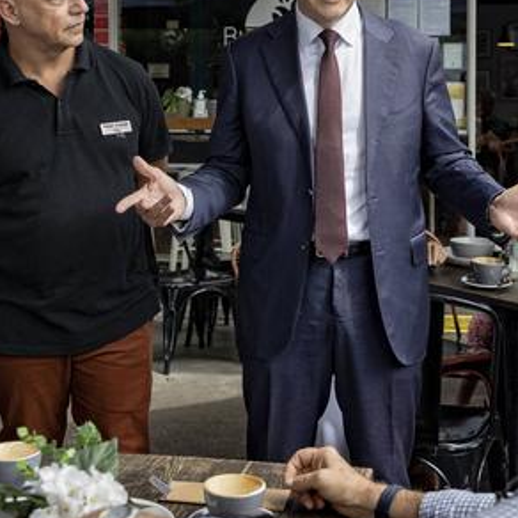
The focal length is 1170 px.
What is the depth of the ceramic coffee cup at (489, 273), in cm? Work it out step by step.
Endpoints: (472, 271), (508, 271)
Physical span ≈ 13.1 cm
Apparent span = 508 − 472 = 36 px
Distance from the camera = focal length × physical span ÷ apparent span = 1170 × 13.1 ÷ 36 = 425.8 cm
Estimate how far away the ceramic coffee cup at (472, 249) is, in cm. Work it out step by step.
Endpoints: (449, 249), (495, 246)
Physical span ≈ 18.5 cm
Apparent span = √((495 − 449)² + (249 − 246)²) = 46 px
Distance from the camera = focal length × physical span ÷ apparent span = 1170 × 18.5 ÷ 46 = 470.5 cm
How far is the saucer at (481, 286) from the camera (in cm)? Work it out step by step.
Endpoints: (459, 280), (512, 283)
Physical span ≈ 19.2 cm
Apparent span = √((512 − 459)² + (283 − 280)²) = 53 px
Distance from the camera = focal length × physical span ÷ apparent span = 1170 × 19.2 ÷ 53 = 423.8 cm
